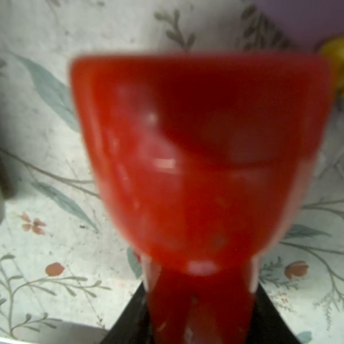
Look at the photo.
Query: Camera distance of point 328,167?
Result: around 6.4 cm
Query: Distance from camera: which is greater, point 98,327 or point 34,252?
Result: point 98,327
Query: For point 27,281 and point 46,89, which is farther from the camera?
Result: point 27,281
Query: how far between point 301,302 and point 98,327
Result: around 11.7 cm
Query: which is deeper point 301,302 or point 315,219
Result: point 301,302
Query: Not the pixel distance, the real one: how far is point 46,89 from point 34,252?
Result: around 7.3 cm
